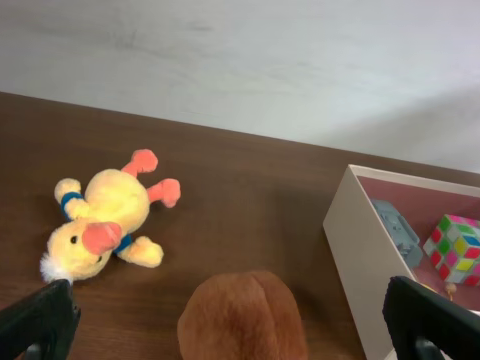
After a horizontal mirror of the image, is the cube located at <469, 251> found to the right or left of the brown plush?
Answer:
left
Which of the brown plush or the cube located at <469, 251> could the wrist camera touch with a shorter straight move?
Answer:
the brown plush
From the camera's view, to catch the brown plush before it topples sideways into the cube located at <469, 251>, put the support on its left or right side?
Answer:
right
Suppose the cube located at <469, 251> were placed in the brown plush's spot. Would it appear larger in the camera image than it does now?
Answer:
yes
